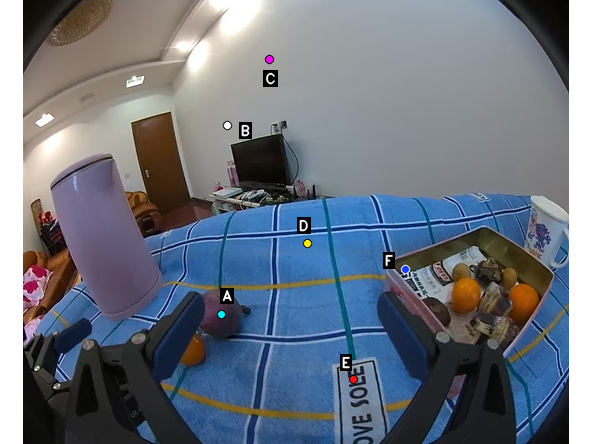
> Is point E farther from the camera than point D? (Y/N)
N
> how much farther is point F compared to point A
Estimated 3.0 cm.
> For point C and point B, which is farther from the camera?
point B
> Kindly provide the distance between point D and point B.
About 251.8 cm.
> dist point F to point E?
I'd say 13.5 cm.
